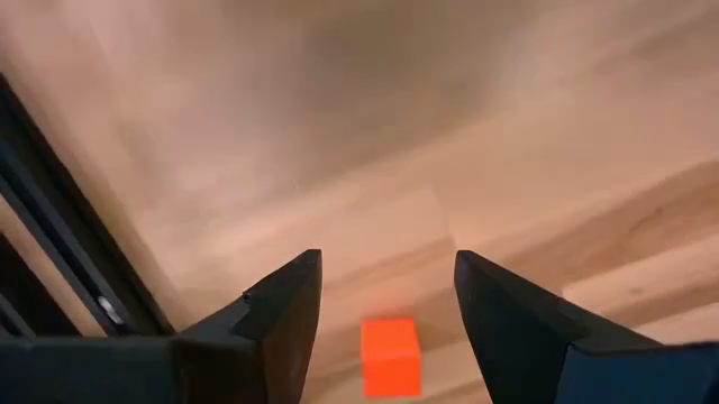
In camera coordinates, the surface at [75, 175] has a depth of 7.5 in.
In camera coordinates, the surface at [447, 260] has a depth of 8.1 in.
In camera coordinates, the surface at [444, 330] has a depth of 8.6 in.
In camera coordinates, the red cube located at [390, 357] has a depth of 7.6 in.
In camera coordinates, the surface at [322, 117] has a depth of 7.1 in.
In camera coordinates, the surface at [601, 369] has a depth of 2.0 in.
